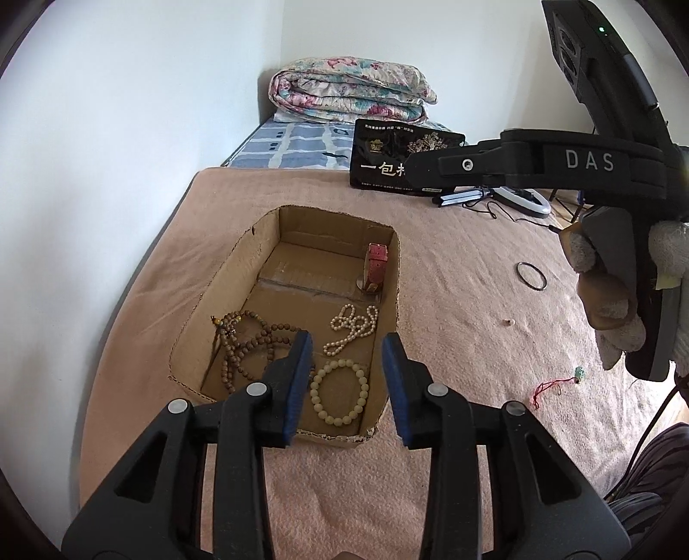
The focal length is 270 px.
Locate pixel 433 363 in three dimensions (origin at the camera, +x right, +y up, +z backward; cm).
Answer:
(9.6, -10.0, -26.6)

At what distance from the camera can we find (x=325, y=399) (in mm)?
222

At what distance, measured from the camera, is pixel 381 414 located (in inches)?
6.47

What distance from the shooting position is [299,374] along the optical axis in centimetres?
8.8

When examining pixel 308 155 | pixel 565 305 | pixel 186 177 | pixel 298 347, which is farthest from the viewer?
pixel 308 155

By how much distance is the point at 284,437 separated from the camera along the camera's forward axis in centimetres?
6.0

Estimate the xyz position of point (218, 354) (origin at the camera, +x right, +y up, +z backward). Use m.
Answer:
(-0.129, -0.084, -0.237)

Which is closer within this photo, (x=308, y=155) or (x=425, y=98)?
(x=308, y=155)

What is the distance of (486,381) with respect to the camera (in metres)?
0.25

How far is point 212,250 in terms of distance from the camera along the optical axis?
35.7cm

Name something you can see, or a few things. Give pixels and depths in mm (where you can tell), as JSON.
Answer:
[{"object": "dark ring", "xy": [532, 274]}, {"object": "small bead", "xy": [509, 322], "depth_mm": 312}, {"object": "pearl necklace", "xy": [352, 324]}, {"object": "pale bead bracelet", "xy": [340, 391]}, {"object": "green charm", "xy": [559, 384], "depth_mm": 239}, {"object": "open cardboard box", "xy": [388, 287]}]

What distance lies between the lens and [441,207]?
0.52 metres

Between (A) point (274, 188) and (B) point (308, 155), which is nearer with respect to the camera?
(A) point (274, 188)

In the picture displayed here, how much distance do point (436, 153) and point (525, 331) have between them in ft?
1.03

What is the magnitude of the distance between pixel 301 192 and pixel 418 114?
89.1 centimetres

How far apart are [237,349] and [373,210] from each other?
0.34 metres

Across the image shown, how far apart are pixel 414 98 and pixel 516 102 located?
1.08 meters

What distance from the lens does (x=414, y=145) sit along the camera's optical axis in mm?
482
